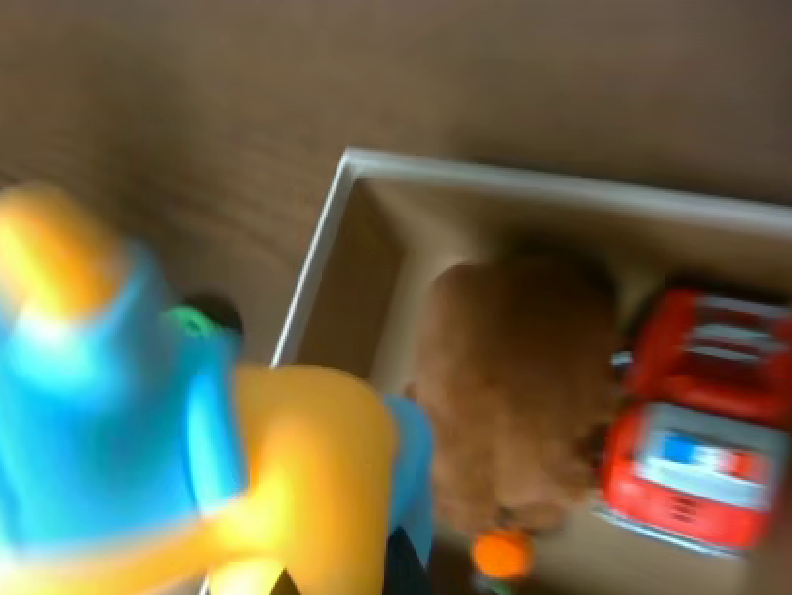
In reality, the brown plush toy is 7.6 centimeters wide.
